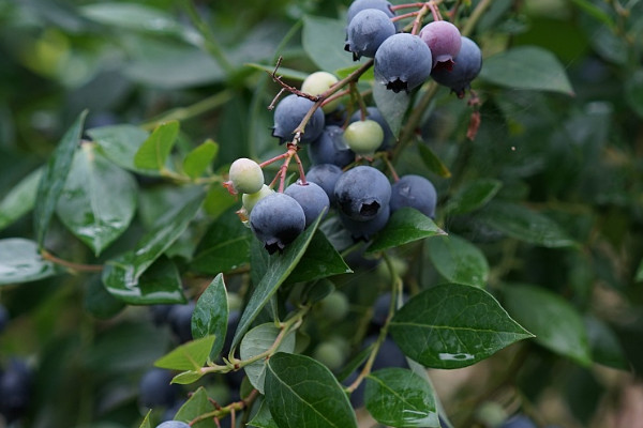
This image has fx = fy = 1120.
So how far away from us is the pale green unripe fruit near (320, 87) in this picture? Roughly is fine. About 32 cm.
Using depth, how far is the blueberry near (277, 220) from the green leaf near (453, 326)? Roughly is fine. Somewhere around 6 cm.
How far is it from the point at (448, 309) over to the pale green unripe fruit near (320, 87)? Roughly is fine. Just about 7 cm.
